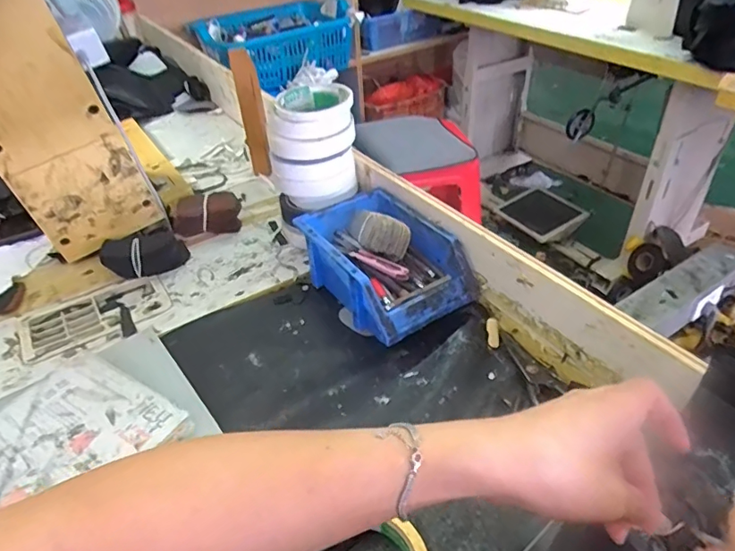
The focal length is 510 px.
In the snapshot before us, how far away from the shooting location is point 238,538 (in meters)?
0.231

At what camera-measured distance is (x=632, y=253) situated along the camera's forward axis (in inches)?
65.65

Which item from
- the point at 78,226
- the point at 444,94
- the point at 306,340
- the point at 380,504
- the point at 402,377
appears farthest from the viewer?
the point at 444,94

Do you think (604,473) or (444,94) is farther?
(444,94)

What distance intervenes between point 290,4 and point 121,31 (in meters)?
0.940

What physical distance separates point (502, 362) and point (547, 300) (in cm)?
7.7

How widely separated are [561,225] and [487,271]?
66.24 inches

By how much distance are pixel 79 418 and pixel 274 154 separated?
34.9 centimetres

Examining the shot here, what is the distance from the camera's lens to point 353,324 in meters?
0.545

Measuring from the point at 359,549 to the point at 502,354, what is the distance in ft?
0.769

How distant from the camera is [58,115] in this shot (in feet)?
1.854

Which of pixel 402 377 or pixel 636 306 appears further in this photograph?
pixel 636 306

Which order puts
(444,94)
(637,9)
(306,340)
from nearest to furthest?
(306,340) → (637,9) → (444,94)

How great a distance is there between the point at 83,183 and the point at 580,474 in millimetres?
617

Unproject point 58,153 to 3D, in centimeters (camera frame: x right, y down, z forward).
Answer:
(-35.7, -14.1, 58.8)

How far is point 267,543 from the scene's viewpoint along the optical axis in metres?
0.240

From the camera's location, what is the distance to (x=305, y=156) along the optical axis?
0.598 meters

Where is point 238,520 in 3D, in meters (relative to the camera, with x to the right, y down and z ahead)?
(-0.058, 0.110, 0.230)

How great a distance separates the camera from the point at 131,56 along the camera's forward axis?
157.9 centimetres

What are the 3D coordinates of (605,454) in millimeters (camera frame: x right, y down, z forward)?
(118, 89, 253)

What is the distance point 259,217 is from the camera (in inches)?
29.30

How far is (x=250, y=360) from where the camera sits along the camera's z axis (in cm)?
51.5
